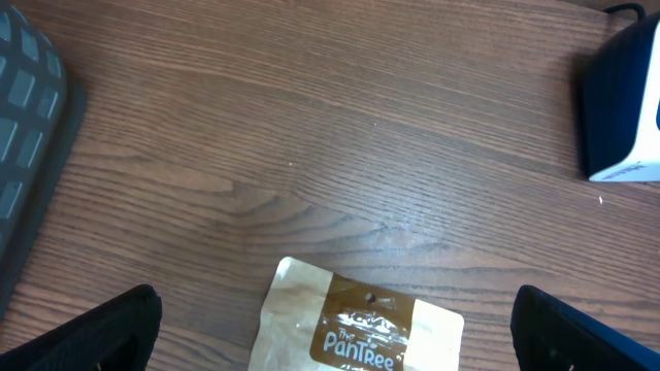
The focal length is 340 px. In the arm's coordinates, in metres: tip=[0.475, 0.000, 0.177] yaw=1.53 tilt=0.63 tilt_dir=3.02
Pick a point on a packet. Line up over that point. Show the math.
Packet: at (342, 324)
Spot straight below the gripper: (315, 264)
Gap right in the image: about 0.021 m
Gap up in the image: about -0.042 m
Image right, in the arm's axes = (cos(yaw), sin(yaw)) = (cos(1.53), sin(1.53)) = (0.041, 0.999)
Image up, in the arm's axes = (-sin(yaw), cos(yaw)) = (-0.999, 0.041)
Move = gap right * image right + gap up * image up = 0.021 * (0.041, 0.999) + (-0.042) * (-0.999, 0.041) = (0.043, 0.019) m
Goal = tip + move = (0.475, 0.000) + (0.043, 0.019) = (0.518, 0.019) m
Distance to move = sqrt(0.043^2 + 0.019^2) = 0.047 m
Lined up to begin with (within 0.02 m)? 0.047 >= 0.02, so no
